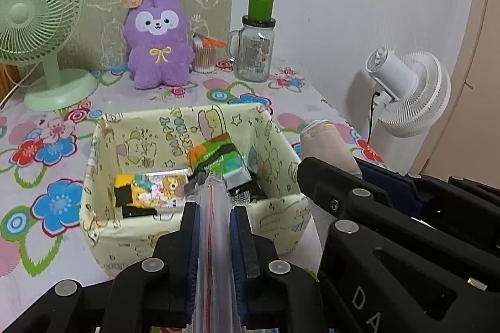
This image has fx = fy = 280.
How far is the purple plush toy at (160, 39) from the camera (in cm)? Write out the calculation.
Real span ≈ 12.8 cm
Edges: (127, 43), (188, 36)
Span in pixels = √((188 - 127)² + (43 - 36)²) = 61 px
Distance = focal length × real span / span in pixels = 280 × 12.8 / 61 = 58.8 cm
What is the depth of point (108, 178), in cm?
27.4
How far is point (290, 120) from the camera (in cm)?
49.3
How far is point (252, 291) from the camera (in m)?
0.067
